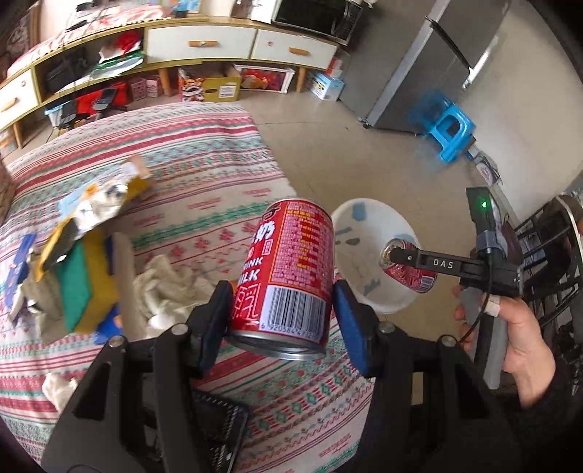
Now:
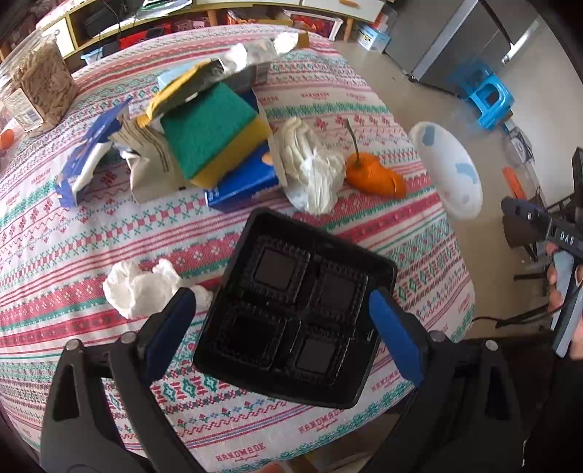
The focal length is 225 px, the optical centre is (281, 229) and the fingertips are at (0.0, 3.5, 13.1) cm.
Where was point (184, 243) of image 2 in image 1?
[88, 365]
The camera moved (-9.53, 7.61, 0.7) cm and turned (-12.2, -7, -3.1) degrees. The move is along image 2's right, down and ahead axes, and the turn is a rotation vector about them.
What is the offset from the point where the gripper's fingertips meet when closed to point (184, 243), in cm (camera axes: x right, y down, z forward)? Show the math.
Match in image 1: (88, 365)
Lens distortion: too large to triangulate
Depth ~ 15.4 cm
Right of the camera ~ -7.1 cm
Down from the camera ~ 1.1 cm
Offset = (right, down, depth) - fingertips = (-7.1, 1.1, 15.4) - (0.0, 3.5, 13.1) = (-7.1, -2.4, 2.3) cm
Is that point where the fingertips would close? no
